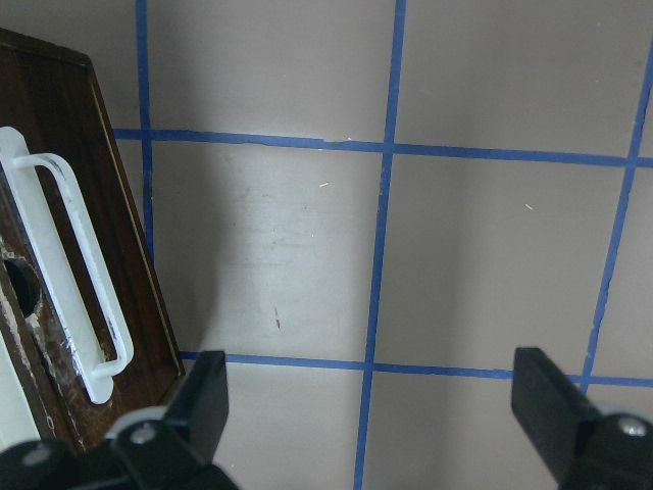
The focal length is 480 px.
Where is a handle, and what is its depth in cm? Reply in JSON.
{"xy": [96, 372], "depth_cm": 34.5}
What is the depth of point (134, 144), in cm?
46.6
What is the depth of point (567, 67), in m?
0.443
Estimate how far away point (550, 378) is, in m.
0.122
